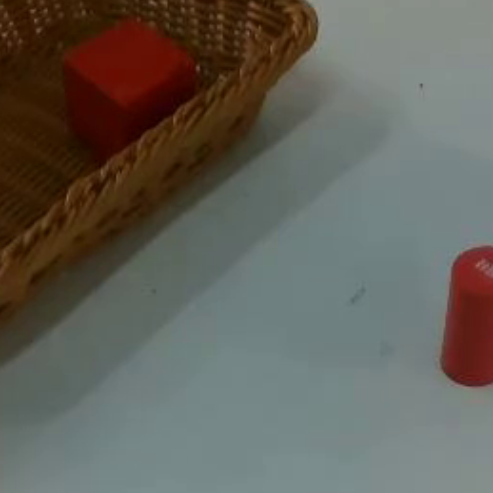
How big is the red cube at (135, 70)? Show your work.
True size ~ 6.8 cm
Opposite edges: (69, 120), (172, 44)
Size in the image = sqrt((172 - 69)**2 + (120 - 44)**2) = 128 px
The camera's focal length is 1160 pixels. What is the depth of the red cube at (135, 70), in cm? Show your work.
Depth = focal length * true size / size in the image = 1160 * 6.8 / 128 = 61.6 cm
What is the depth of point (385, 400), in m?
0.519
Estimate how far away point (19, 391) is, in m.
0.538
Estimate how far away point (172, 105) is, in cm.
59.7
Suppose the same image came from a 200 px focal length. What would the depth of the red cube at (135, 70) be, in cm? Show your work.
Depth = focal length * true size / size in the image = 200 * 6.8 / 128 = 10.6 cm
